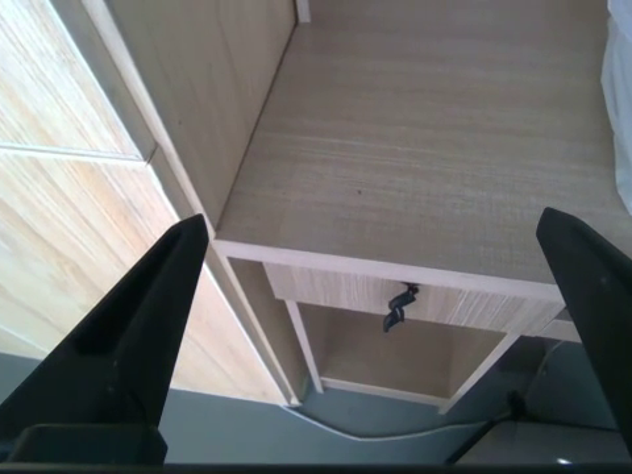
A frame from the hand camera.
Q: distance camera the point at (342,316)
A: 95.6 centimeters
Q: 100 centimeters: is the point at (46,282) farther than that from the camera?
A: nope
Q: Distance of the point at (616,224) from camera < 69 centimeters?
A: yep
